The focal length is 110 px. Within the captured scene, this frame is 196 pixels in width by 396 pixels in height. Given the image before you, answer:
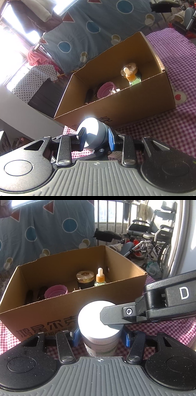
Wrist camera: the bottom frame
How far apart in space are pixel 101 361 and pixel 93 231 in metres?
1.605

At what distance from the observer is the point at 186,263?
76.9 cm

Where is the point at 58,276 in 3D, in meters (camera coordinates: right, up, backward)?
(-0.131, 0.069, -0.351)

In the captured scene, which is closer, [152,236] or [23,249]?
[152,236]

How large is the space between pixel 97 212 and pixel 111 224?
30.2 centimetres

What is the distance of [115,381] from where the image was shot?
1.73 inches

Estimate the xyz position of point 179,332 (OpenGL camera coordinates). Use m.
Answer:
(0.198, -0.084, -0.215)

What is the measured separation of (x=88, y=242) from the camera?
143.5 cm

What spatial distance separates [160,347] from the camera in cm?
6.7

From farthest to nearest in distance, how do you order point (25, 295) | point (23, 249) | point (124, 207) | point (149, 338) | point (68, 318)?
point (124, 207), point (23, 249), point (25, 295), point (68, 318), point (149, 338)

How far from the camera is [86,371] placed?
0.170 feet

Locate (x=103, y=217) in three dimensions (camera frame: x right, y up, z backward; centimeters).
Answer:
(6.9, 114.0, -130.8)

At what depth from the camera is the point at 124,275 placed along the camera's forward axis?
0.938 feet

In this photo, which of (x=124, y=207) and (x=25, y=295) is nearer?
(x=25, y=295)

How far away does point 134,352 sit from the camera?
0.068 metres

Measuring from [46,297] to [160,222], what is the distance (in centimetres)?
160.0

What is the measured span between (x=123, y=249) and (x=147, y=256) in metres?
0.270

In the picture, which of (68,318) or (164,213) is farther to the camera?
(164,213)

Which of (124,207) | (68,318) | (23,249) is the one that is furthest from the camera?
(124,207)

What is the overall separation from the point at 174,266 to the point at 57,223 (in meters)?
1.404

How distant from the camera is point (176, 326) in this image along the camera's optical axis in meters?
0.228

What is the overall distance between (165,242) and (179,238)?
0.988 ft

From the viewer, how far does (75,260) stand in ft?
1.120
